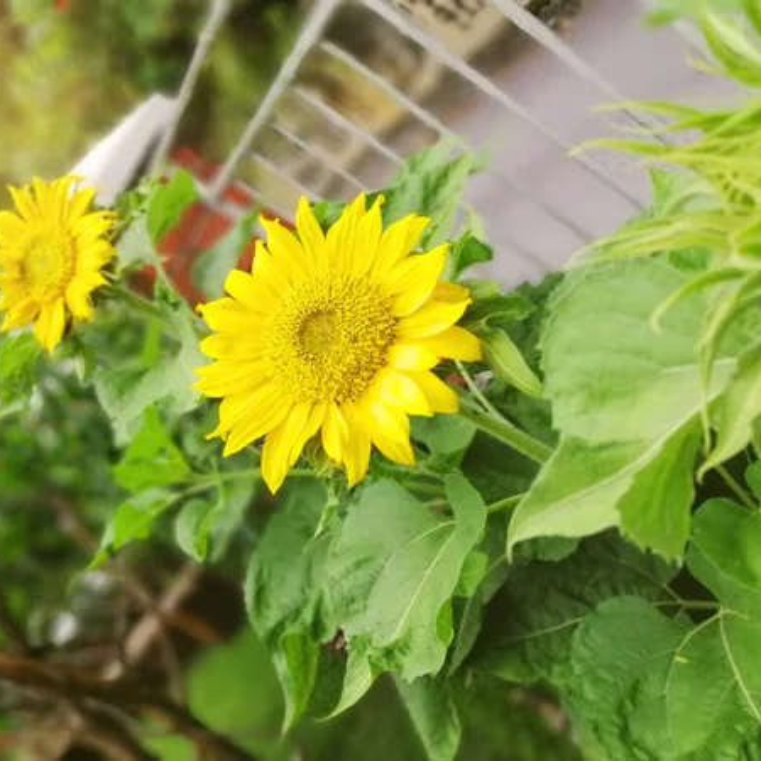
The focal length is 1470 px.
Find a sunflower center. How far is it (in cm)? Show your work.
Position in the image: (328, 339)
Edges: (281, 386), (379, 290)
Size in the image = sqrt((379 - 281)^2 + (386 - 290)^2) = 137 px
Actual size ≈ 6.3 cm
Depth = focal length * actual size / size in the image = 1470 * 6.3 / 137 = 67.6 cm
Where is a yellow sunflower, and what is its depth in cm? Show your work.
Position in the image: (333, 340)
Edges: (225, 452), (445, 246)
Size in the image = sqrt((445 - 225)^2 + (452 - 246)^2) = 301 px
Actual size ≈ 13.8 cm
Depth = focal length * actual size / size in the image = 1470 * 13.8 / 301 = 67.4 cm
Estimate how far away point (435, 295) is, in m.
0.662
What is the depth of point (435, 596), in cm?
69.5
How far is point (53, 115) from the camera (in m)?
1.688
